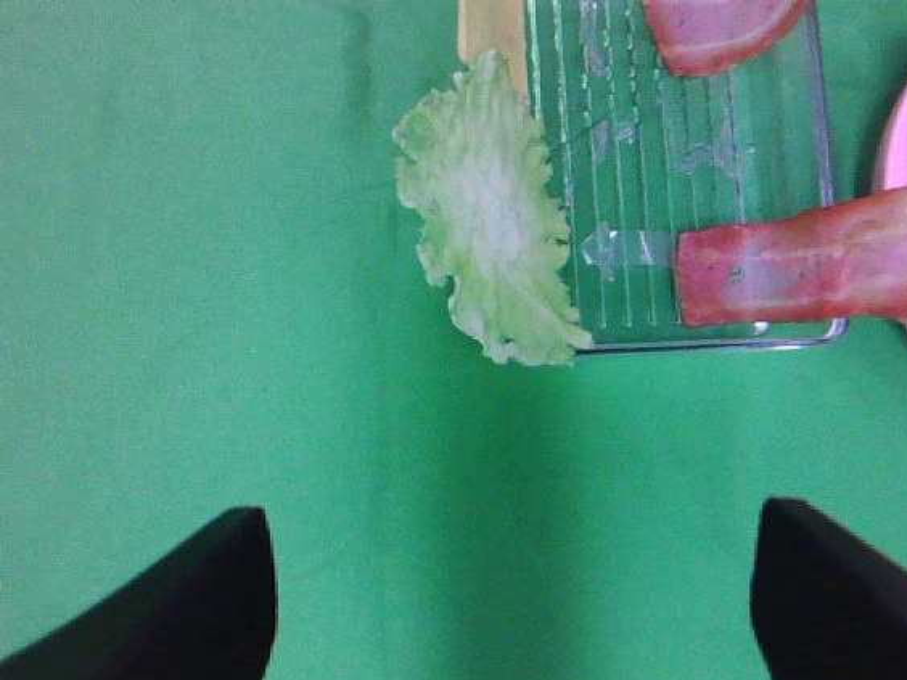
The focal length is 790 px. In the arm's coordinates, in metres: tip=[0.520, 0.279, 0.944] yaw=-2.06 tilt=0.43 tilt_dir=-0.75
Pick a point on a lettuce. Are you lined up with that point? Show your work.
Lettuce: pixel (473, 169)
Where the gripper would land: (440, 453)
Gap right in the picture ≈ 0.005 m
Gap up in the picture ≈ 0.101 m
Picture right, in the arm's axes = (cos(yaw), sin(yaw)) = (cos(-2.06), sin(-2.06)) = (-0.470, -0.883)
Picture up, in the arm's axes = (-sin(yaw), cos(yaw)) = (0.883, -0.470)
Move = gap right × picture right + gap up × picture up = 0.005 × (-0.470, -0.883) + 0.101 × (0.883, -0.470) = (0.087, -0.052) m
Target = tip + move = (0.520, 0.279) + (0.087, -0.052) = (0.607, 0.227) m
Length of the move = √(0.087² + (-0.052)²) = 0.101 m
Lined up (within 0.02 m)? 0.101 ≥ 0.02, so no
